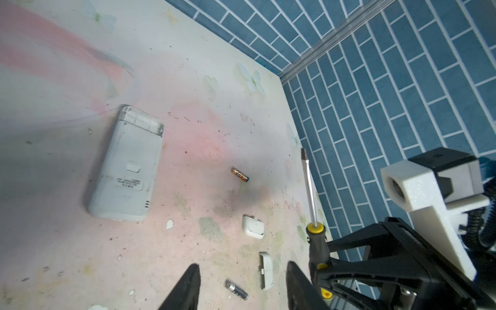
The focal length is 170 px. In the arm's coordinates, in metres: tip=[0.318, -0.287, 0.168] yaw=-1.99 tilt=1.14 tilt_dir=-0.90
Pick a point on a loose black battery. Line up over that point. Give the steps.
Loose black battery: at (237, 289)
Where the gripper would land: (137, 268)
Gap right in the image: about 0.144 m
Gap up in the image: about -0.030 m
Image right, in the arm's axes = (cos(yaw), sin(yaw)) = (cos(-1.99), sin(-1.99)) = (-0.407, -0.913)
Image up, in the arm's axes = (-sin(yaw), cos(yaw)) = (0.913, -0.407)
Move = gap right * image right + gap up * image up = 0.144 * (-0.407, -0.913) + (-0.030) * (0.913, -0.407) = (-0.086, -0.119) m
Goal = tip + move = (0.318, -0.287) + (-0.086, -0.119) = (0.232, -0.406) m
Length of the move = sqrt((-0.086)^2 + (-0.119)^2) = 0.147 m
Lined up before moving (within 0.02 m)? 0.147 >= 0.02, so no
